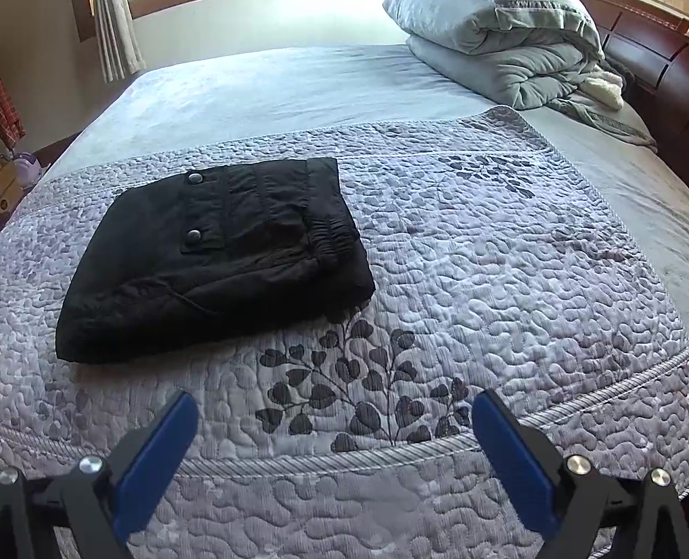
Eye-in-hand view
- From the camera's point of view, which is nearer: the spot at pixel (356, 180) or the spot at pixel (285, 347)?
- the spot at pixel (285, 347)
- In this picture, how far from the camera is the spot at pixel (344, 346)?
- I'd say 0.321 metres.
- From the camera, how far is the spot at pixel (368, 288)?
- Roughly 0.332 metres from the viewpoint.
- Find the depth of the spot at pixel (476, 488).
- Depth: 0.234 metres.
